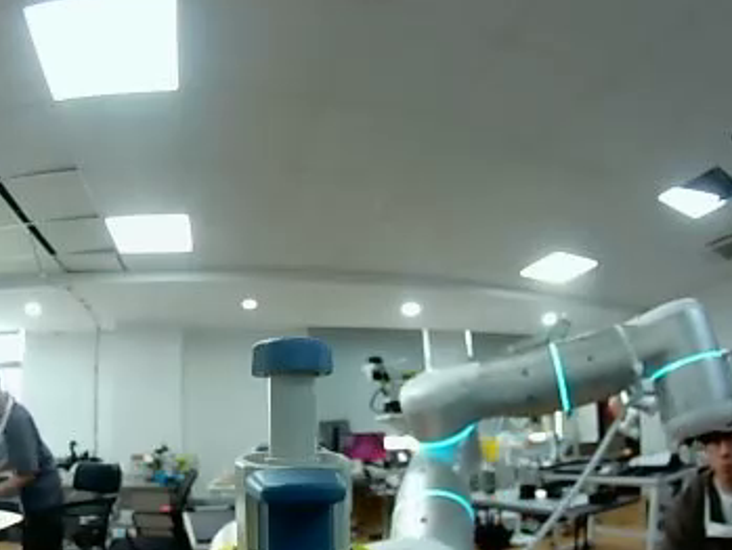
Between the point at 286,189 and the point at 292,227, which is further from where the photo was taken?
the point at 292,227

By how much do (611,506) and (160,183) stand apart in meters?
3.10

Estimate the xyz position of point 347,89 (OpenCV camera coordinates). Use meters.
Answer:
(-0.056, -0.889, 1.992)

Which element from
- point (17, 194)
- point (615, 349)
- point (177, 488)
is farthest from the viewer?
point (177, 488)

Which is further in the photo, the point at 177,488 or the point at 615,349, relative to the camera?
the point at 177,488

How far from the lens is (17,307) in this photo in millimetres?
3520

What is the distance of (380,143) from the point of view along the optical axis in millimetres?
2429

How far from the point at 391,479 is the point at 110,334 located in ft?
12.23

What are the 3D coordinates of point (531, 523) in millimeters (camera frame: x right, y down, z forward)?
(1829, 2413, 3870)

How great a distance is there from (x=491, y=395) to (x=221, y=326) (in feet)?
16.42

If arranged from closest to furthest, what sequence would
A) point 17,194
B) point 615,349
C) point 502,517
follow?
point 615,349 < point 17,194 < point 502,517

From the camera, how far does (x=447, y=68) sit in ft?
6.16

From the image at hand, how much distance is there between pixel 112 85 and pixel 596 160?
2656 mm

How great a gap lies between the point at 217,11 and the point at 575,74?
1583 mm

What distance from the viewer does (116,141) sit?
200.1 cm

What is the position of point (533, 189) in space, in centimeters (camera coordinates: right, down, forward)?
(116.2, -63.0, 291.7)

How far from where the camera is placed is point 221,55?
1669mm

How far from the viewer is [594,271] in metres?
4.44

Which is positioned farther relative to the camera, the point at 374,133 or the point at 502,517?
the point at 502,517

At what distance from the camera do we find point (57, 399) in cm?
412.9

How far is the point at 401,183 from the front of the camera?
2.84 metres

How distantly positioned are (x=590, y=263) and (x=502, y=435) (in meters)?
1.99

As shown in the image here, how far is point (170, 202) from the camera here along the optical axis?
105.86 inches
